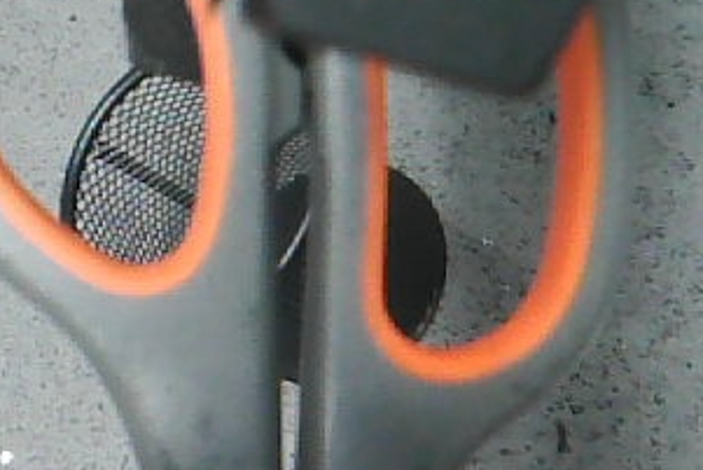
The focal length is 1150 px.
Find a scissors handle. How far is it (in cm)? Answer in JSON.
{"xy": [395, 412], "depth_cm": 10.7}
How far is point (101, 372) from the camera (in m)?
0.109
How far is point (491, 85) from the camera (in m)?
0.088
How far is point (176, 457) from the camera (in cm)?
10.8
